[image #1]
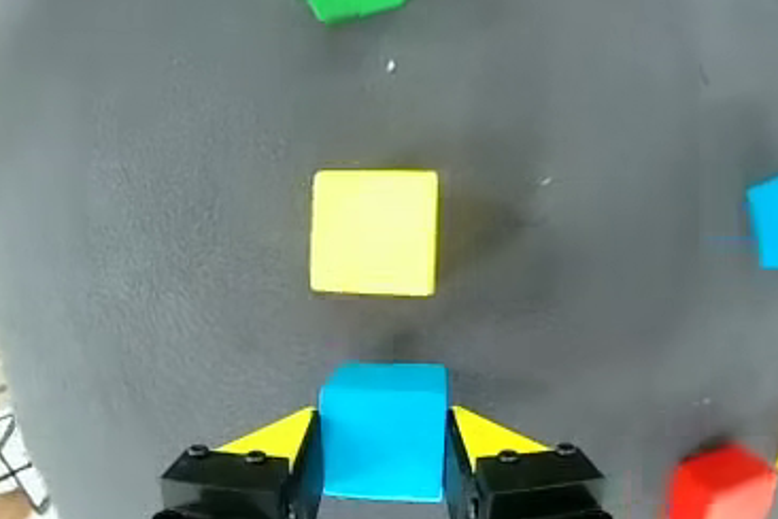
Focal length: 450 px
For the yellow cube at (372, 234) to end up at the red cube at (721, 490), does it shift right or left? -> right
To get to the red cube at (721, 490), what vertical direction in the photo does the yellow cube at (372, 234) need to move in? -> down
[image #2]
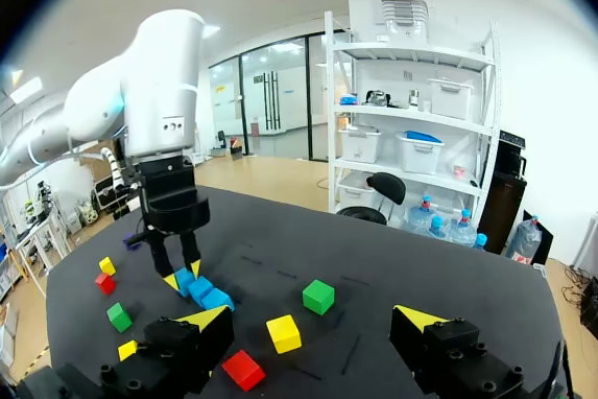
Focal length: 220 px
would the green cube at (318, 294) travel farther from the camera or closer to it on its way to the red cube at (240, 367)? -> closer
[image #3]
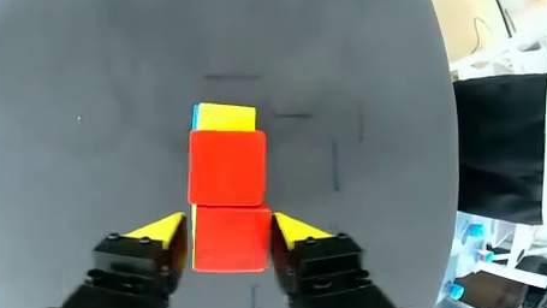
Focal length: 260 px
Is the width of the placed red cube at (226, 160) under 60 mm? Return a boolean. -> true
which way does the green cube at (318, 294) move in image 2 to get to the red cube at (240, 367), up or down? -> down
